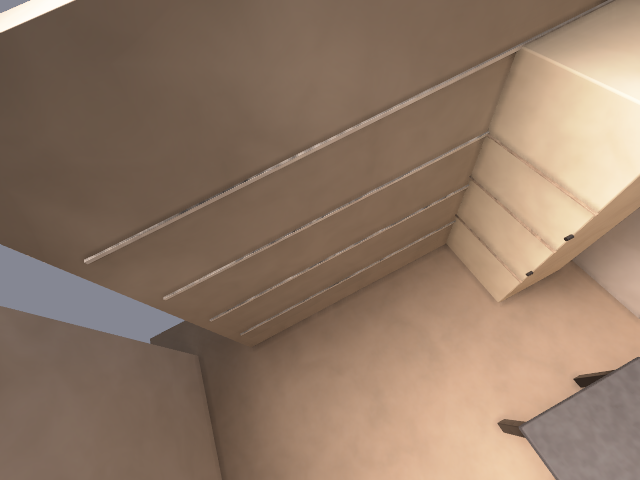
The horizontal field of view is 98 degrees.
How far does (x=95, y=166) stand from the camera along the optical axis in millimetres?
942

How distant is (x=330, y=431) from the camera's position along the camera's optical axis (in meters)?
2.36

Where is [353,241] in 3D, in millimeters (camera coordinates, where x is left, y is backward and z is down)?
(-250, -2089, 11)

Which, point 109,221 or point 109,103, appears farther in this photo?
point 109,221

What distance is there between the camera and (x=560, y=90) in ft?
4.13

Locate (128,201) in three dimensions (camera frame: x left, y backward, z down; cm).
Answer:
(74.3, -108.8, -14.9)

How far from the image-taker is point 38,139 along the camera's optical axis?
821 millimetres

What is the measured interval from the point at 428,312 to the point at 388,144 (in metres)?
1.83

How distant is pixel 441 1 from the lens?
1017 mm

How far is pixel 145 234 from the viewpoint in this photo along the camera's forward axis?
1.22m

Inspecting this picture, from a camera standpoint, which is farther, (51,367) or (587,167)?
(51,367)

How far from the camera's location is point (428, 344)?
2.54m

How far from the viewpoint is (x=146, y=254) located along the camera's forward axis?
1.33m

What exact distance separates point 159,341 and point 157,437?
52.86 inches

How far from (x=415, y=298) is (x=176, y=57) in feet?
8.59

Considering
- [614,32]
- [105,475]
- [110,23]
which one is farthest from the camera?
[105,475]

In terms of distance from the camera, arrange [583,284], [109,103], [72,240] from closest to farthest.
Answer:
[109,103], [72,240], [583,284]

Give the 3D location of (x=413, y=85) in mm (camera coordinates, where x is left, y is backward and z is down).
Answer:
(-415, -1247, -687)

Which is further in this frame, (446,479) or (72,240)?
(446,479)

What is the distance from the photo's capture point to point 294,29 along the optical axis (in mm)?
887

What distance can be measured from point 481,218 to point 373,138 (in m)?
1.35

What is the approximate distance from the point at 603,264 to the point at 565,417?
4.998ft

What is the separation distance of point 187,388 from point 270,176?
223.3 cm
